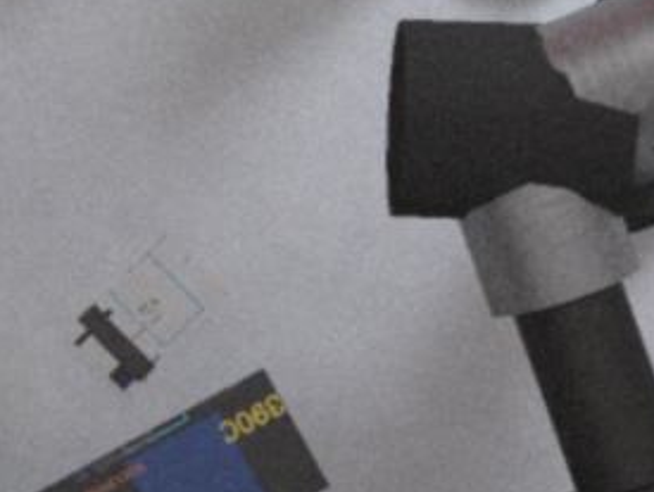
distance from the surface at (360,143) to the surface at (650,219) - 17.1 cm
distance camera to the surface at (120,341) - 86.7 cm
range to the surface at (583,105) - 55.8 cm
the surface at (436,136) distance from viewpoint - 55.6 cm
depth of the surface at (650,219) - 86.4 cm
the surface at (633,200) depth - 86.3 cm
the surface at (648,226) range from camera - 87.9 cm
